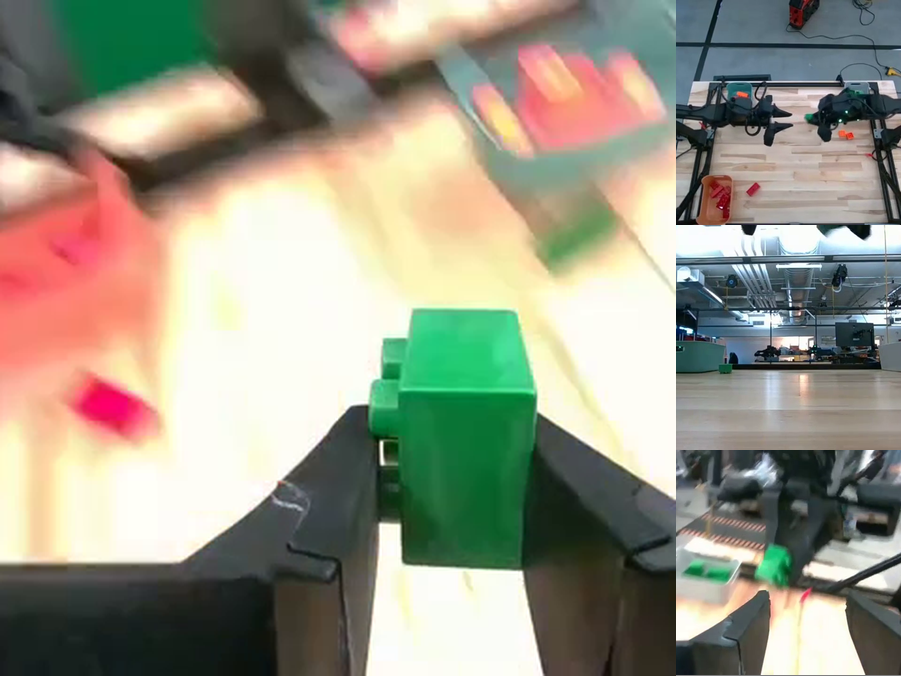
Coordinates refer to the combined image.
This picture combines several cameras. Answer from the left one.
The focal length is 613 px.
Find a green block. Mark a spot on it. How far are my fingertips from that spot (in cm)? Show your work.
Where the fingertips would meet: pixel (453, 437), depth ≈ 10.9 cm
Green block: pixel (462, 436), depth ≈ 8.7 cm
Forward = object depth - fingertip depth = 8.7 - 10.9 = -2.2 cm
Right of the fingertips ≈ -0.1 cm
Down from the fingertips ≈ -0.4 cm
Total distance = √(forward² + right² + down²) = √((-2.2)² + (-0.1)² + (-0.4)²) = 2.2 cm
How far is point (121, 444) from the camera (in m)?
0.48
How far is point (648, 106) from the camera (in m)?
0.51
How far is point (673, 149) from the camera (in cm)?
53.5
